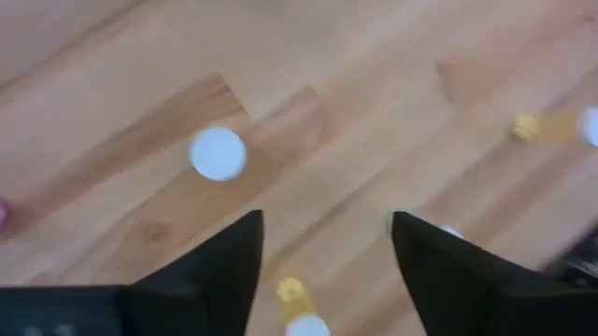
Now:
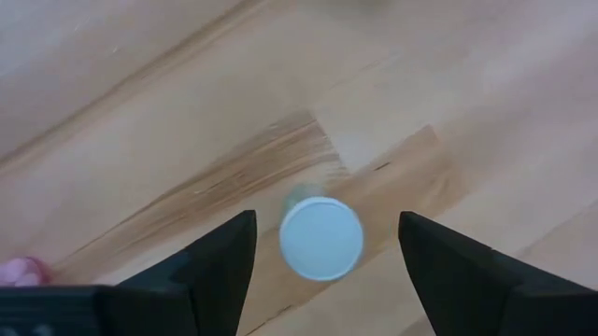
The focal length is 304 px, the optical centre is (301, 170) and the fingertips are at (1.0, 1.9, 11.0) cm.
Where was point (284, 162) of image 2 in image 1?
[201, 113]
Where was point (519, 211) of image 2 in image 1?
[377, 144]
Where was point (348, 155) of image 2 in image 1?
[250, 106]
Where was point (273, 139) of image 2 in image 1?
[191, 96]
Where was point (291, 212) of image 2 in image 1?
[197, 139]
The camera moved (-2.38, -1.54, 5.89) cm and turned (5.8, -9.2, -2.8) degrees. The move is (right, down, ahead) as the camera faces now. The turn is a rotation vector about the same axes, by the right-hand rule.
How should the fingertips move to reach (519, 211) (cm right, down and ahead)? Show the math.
Match in image 1: (377, 144)
Lens distortion: small
Without the rotation = (377, 144) rotated by (-5.8, 9.2, 2.8) degrees = (432, 179)
Shift in x = 432 − 519 = -87 px
Pixels from centre = 432 − 301 = 131 px
Depth = (focal length × move right − pixels from centre × move ahead) / shift = (304 × (-2.38) − 131 × 5.89) / (-87) = (-723.52 − 771.59) / (-87) = -1495.11 / (-87) = 17.2 cm
Right of the camera ≈ 12.5 cm
Down from the camera ≈ 2.3 cm
From the fingertips = (right, down, depth) − fingertips = (12.5, 2.3, 17.2) − (1.0, 1.9, 11.0) = (11.5, 0.4, 6.2) cm
Would the fingertips close on that exact spot? no
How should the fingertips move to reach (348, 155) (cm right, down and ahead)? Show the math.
Match in image 1: (250, 106)
Lens distortion: small
Without the rotation = (250, 106) rotated by (-5.8, 9.2, 2.8) degrees = (302, 137)
Shift in x = 302 − 348 = -46 px
Pixels from centre = 302 − 301 = 1 px
Depth = (focal length × move right − pixels from centre × move ahead) / shift = (304 × (-2.38) − 1 × 5.89) / (-46) = (-723.52 − 5.89) / (-46) = -729.41 / (-46) = 15.9 cm
Right of the camera = (x − centre x) × depth / focal length = (348 − 301) × 15.9 / 304 = 2.5 cm
Down from the camera = (y − centre y) × depth / focal length = (155 − 170) × 15.9 / 304 = -0.8 cm
From the fingertips = (right, down, depth) − fingertips = (2.5, -0.8, 15.9) − (1.0, 1.9, 11.0) = (1.5, -2.7, 4.9) cm
Would the fingertips close on that exact spot? no
